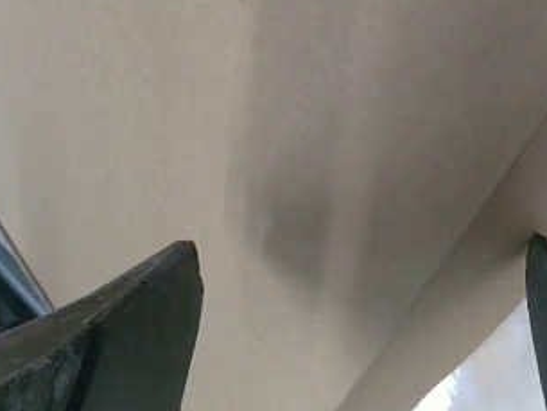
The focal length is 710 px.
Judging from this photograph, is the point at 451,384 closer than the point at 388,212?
No

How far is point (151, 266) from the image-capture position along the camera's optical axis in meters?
0.127

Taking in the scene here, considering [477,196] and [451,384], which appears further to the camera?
[451,384]

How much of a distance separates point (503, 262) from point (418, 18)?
5.8cm

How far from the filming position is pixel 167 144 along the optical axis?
160 millimetres

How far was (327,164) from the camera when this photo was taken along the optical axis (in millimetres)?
122

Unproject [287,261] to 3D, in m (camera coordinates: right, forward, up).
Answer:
(0.003, 0.142, -0.011)

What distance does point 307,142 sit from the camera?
4.85 inches

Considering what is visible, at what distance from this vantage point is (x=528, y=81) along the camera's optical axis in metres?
0.092

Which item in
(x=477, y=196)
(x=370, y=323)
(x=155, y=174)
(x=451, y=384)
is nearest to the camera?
(x=477, y=196)

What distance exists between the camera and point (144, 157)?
0.171m

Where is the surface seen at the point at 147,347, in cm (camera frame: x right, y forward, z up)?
(-1.9, 11.7, -2.2)

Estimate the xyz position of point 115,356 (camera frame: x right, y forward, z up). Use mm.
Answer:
(-21, 103, -21)

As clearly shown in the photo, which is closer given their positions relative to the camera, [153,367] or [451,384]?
[153,367]

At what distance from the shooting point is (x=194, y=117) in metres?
0.147

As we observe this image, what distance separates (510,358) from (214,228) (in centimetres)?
9.7

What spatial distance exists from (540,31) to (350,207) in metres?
0.048

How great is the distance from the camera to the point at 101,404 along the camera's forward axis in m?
0.099

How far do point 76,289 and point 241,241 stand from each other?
11.6 centimetres

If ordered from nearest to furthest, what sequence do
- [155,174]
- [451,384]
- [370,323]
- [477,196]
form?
[477,196], [370,323], [155,174], [451,384]

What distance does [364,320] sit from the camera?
134 millimetres

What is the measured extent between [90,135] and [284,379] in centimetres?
8.1

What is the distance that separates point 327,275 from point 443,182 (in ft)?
0.115
